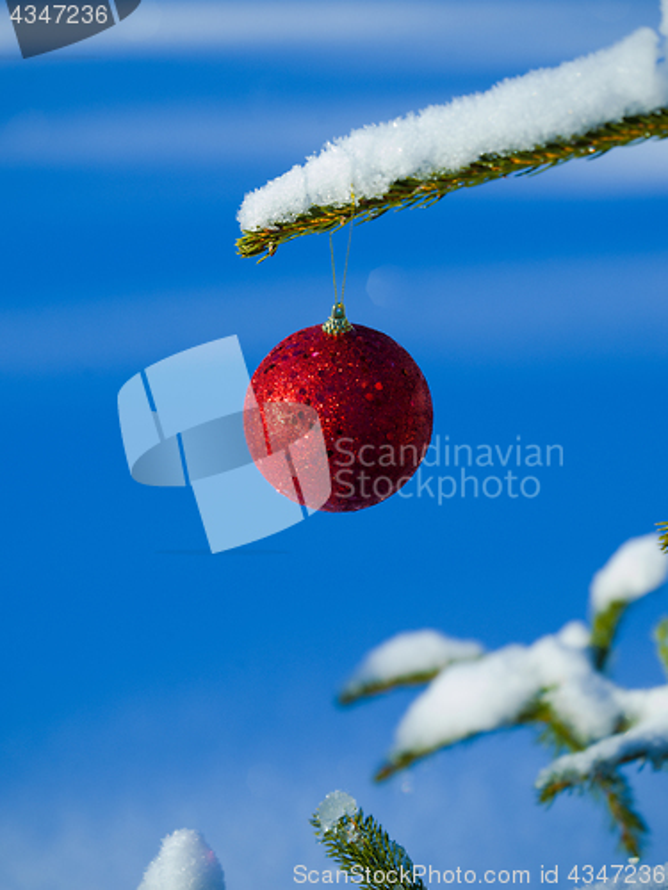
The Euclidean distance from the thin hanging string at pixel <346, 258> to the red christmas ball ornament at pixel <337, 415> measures 6.6 cm.
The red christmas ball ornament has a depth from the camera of 42.0 cm.
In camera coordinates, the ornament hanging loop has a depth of 43.5 cm.
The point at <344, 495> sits 44.2 cm from the camera.
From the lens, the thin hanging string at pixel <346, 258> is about 42.3 cm away.
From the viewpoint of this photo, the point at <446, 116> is 35.1 cm away.
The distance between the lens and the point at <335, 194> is 38.1 cm.
